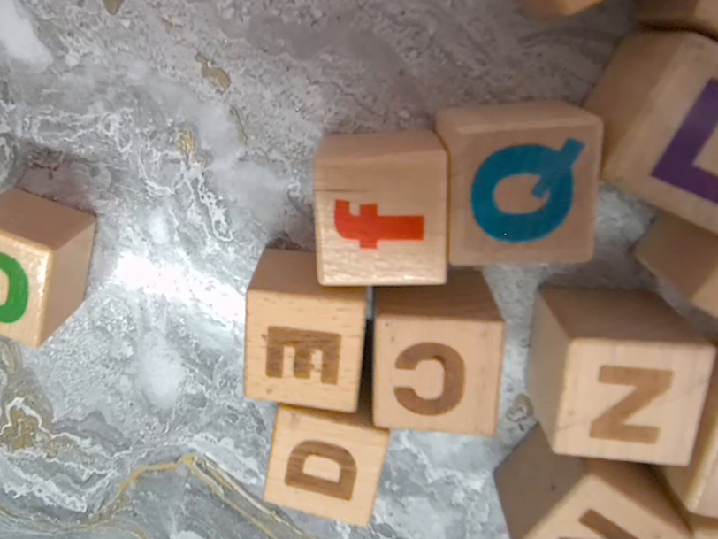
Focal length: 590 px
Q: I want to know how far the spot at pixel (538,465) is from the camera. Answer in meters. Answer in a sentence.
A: The camera is 0.181 m from the spot at pixel (538,465).
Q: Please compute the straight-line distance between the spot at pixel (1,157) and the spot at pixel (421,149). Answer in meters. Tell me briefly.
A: Best guess: 0.125 m.
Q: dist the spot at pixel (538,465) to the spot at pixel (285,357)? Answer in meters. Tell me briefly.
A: Looks like 0.078 m.
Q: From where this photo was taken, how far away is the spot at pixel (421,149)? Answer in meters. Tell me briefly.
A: 0.138 m from the camera.
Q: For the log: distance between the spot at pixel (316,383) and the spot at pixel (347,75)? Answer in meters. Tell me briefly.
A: roughly 0.075 m
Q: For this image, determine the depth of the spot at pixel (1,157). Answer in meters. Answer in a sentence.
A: I'd say 0.163 m.
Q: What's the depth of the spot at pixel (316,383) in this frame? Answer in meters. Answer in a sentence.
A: I'd estimate 0.155 m.
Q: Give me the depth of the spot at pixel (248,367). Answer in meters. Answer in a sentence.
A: That's 0.154 m.
